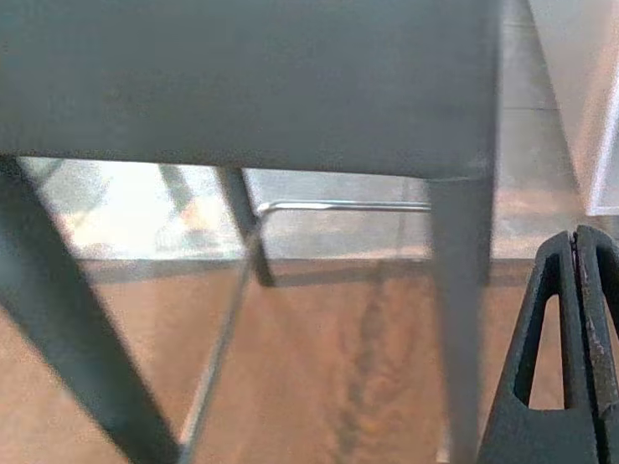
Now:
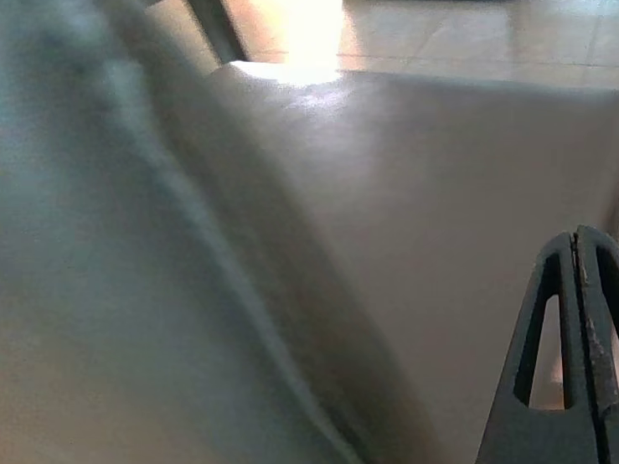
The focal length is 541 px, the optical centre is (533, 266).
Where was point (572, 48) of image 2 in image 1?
hidden
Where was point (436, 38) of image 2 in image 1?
out of view
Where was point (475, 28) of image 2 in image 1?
out of view
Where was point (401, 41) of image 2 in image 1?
out of view
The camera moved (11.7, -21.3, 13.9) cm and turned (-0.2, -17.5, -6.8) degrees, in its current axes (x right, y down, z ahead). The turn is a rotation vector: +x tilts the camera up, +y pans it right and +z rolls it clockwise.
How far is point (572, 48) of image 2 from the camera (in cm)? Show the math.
In image 1: hidden, so can't triangulate
Estimated depth ≈ 184.7 cm
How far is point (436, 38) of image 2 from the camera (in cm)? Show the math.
In image 1: out of view, so can't triangulate
Estimated depth ≈ 195.3 cm
